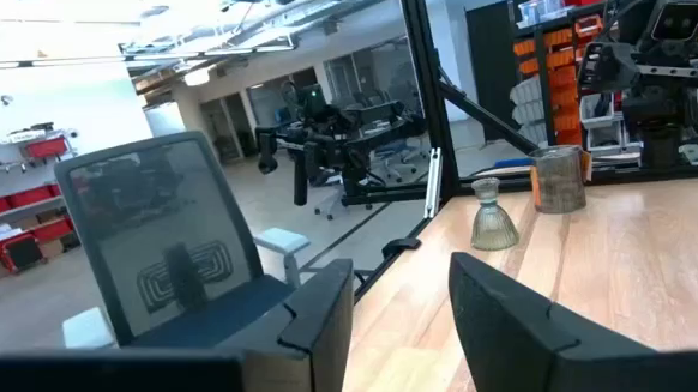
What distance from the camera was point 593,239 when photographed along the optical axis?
1.618 feet

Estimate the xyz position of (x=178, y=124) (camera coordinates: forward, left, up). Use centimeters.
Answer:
(491.3, 212.3, 89.5)

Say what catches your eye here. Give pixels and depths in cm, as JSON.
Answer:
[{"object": "olive holder", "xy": [493, 218], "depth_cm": 54.6}]

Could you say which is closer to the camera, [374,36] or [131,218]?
[131,218]

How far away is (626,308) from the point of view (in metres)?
0.353

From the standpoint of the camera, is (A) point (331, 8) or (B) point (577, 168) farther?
(A) point (331, 8)

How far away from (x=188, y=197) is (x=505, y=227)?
111.4 centimetres

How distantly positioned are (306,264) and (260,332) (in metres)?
2.819

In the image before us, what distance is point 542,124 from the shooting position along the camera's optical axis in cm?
289.7

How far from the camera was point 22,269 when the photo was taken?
4.026 m

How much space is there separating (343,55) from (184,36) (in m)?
1.889

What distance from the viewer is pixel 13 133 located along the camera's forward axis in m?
4.049

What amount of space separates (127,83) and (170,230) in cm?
430.9

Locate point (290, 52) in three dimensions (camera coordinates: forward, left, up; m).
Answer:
(4.844, 0.712, 1.776)

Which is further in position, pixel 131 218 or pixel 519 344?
pixel 131 218

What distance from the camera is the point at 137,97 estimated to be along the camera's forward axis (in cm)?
482.4

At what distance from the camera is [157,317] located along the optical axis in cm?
120.3

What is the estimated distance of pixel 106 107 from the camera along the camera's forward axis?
4601mm
